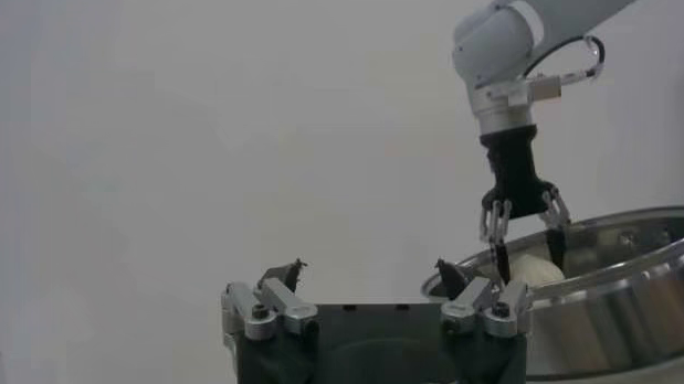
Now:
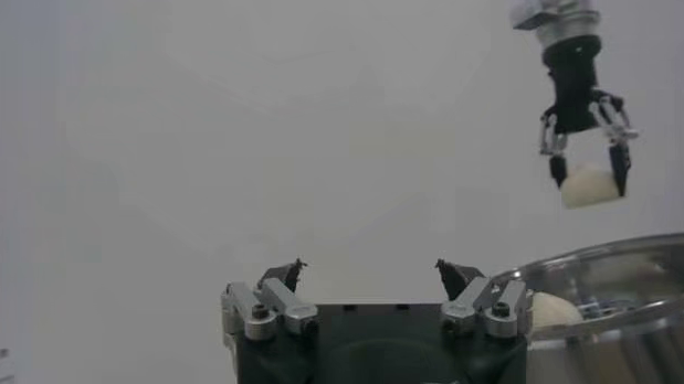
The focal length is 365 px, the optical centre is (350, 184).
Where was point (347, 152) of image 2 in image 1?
[332, 136]
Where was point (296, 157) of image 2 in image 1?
[281, 140]
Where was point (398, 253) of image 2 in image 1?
[382, 235]
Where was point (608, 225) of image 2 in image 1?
[586, 208]
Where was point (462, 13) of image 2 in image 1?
out of view
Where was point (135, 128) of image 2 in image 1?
[117, 110]
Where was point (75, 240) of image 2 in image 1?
[56, 222]
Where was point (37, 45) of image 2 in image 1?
[11, 23]
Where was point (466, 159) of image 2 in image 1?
[449, 143]
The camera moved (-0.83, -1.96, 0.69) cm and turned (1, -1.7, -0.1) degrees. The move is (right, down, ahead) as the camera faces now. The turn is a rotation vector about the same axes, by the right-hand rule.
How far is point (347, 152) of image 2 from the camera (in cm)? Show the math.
Same point in image 1: (332, 136)
Lens distortion: small
Without the rotation = (332, 136) rotated by (-1, 1.7, 0.1) degrees = (343, 142)
Parallax in y = 142 - 152 = -10 px
Pixels from centre = 142 - 184 = -42 px
Depth = (focal length * move down - pixels from centre * move ahead) / parallax = (365 * (-1.96) - (-42) * 0.69) / (-10) = (-715.4 - (-28.98)) / (-10) = -686.42 / (-10) = 68.6 cm
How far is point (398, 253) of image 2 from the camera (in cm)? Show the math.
Same point in image 1: (382, 235)
Lens distortion: small
Without the rotation = (382, 235) rotated by (-1, 1.7, 0.1) degrees = (393, 242)
Parallax in y = 242 - 253 = -11 px
Pixels from centre = 242 - 184 = 58 px
Depth = (focal length * move down - pixels from centre * move ahead) / parallax = (365 * (-1.96) - 58 * 0.69) / (-11) = (-715.4 - 40.02) / (-11) = -755.42 / (-11) = 68.7 cm
